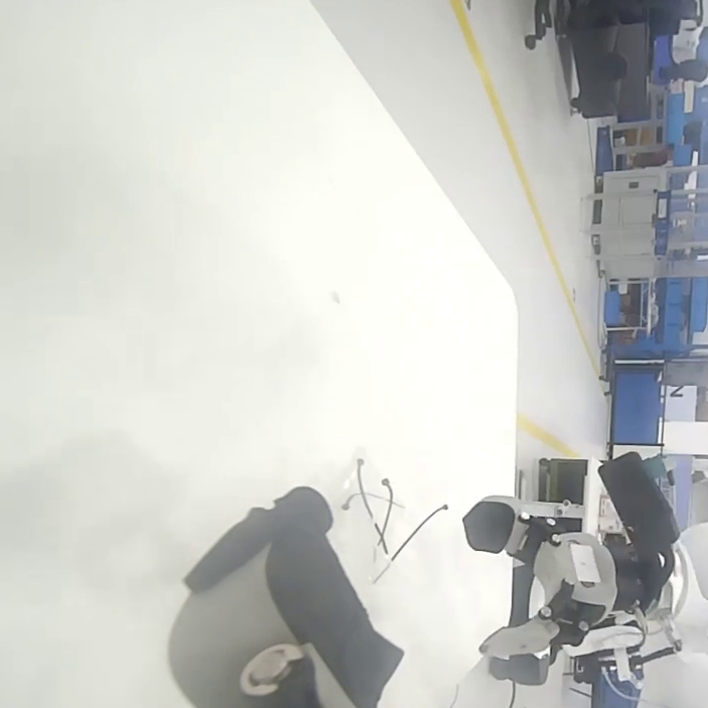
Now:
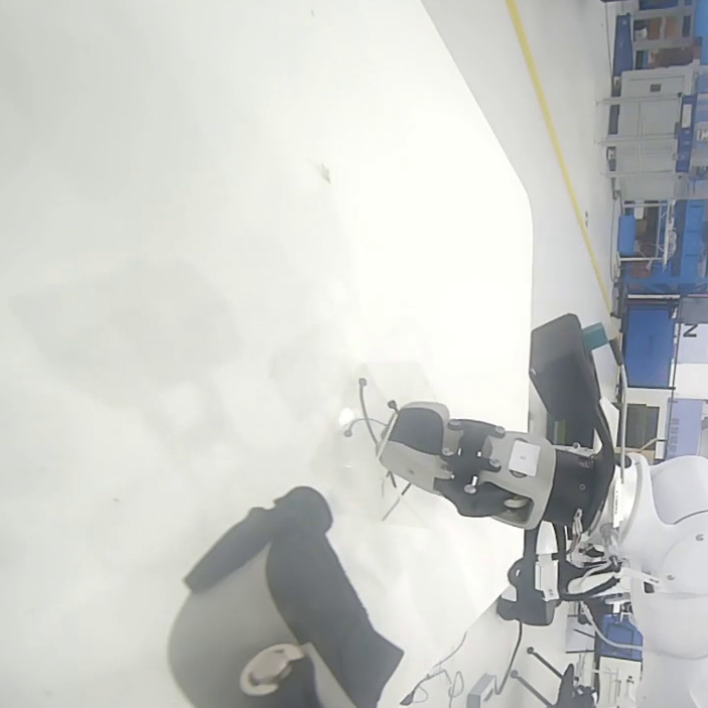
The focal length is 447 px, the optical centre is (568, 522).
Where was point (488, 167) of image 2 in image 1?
[477, 273]
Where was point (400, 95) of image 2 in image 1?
[400, 229]
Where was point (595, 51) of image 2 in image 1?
[579, 156]
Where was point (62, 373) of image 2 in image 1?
[116, 474]
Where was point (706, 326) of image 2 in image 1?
[691, 387]
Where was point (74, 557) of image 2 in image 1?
[108, 625]
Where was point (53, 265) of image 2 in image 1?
[118, 393]
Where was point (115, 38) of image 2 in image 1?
[180, 225]
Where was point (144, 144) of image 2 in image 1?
[194, 296]
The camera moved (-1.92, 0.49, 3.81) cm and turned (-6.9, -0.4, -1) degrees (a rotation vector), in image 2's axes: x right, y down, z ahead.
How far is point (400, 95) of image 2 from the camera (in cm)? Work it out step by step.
In image 1: (400, 229)
Lens distortion: small
With the camera's turn undone = (400, 229) rotated by (6.9, 0.4, 1) degrees = (394, 143)
Shift in y = 143 − 95 = 48 px
Pixels from centre = 143 − 522 = -379 px
Depth = (focal length × move down − pixels from centre × move ahead) ÷ shift = (447 × 0.49 − (-379) × 3.81) ÷ 48 = (219.03 − (-1443.99)) ÷ 48 = 1663.02 ÷ 48 = 34.6 cm
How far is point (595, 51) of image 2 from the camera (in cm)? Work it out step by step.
In image 1: (579, 156)
Lens distortion: small
With the camera's turn undone = (579, 156) rotated by (6.9, 0.4, 1) degrees = (591, 56)
Shift in y = 56 − 51 = 5 px, too small to triangulate
Estimated depth ≈ 365.2 cm
